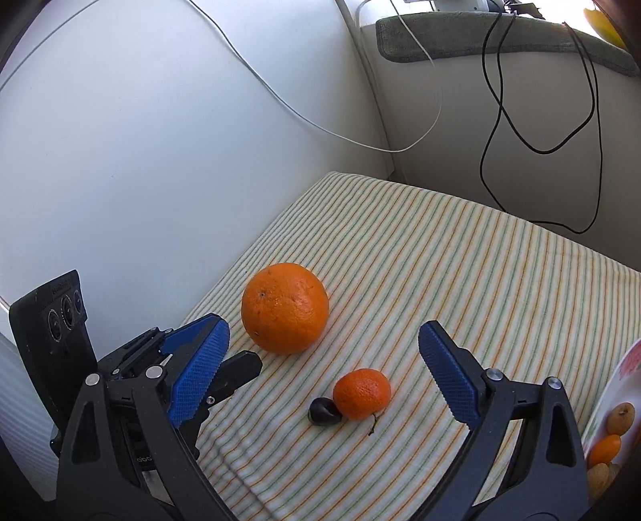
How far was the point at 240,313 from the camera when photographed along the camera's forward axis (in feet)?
0.754

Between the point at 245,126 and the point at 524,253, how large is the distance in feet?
1.013

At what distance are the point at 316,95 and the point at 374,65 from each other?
131 mm

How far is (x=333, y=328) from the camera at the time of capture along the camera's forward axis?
0.185m

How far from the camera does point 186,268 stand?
25.2 centimetres

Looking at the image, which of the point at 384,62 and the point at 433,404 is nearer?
the point at 433,404

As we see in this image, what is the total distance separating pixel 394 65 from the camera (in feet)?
0.956

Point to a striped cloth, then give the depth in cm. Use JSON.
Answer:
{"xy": [460, 280], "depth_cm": 16.7}

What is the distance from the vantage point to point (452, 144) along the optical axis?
0.334 meters

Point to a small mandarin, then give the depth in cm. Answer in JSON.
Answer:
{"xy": [362, 394], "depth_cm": 12.2}

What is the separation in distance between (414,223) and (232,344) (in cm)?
20.4

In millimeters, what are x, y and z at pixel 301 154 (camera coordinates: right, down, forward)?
(-28, -134, 317)

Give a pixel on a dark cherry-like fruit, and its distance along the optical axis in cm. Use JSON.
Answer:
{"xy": [323, 410], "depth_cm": 13.3}

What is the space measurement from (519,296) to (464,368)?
119mm

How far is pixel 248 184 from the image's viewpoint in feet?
0.913

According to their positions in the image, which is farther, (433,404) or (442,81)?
(442,81)

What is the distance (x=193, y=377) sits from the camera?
7.0 cm

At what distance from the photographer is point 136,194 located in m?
0.186

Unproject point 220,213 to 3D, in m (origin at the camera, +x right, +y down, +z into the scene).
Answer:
(-0.117, -0.047, 0.264)

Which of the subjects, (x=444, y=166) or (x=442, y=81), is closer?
(x=442, y=81)

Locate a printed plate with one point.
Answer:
[613,388]
